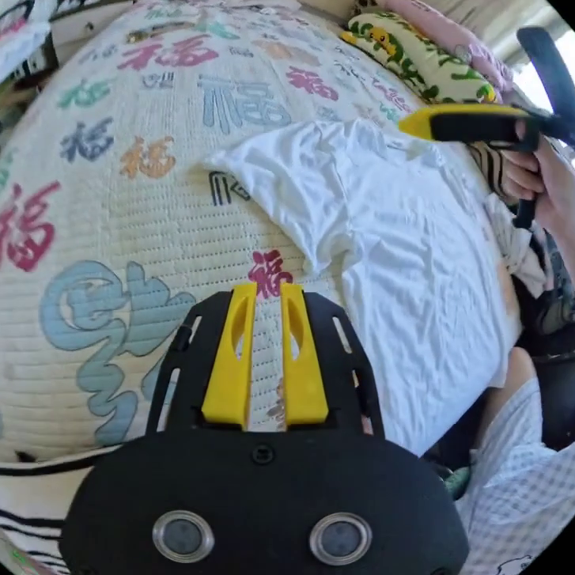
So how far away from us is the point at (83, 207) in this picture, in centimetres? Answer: 17.0 centimetres.
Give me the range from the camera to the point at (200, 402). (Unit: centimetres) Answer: 6.2 centimetres.
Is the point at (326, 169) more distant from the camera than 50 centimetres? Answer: Nope.
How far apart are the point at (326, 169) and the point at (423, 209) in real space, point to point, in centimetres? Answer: 22.5 centimetres.
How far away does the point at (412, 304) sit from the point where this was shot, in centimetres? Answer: 30.4 centimetres.
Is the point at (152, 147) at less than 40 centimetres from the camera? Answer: Yep.
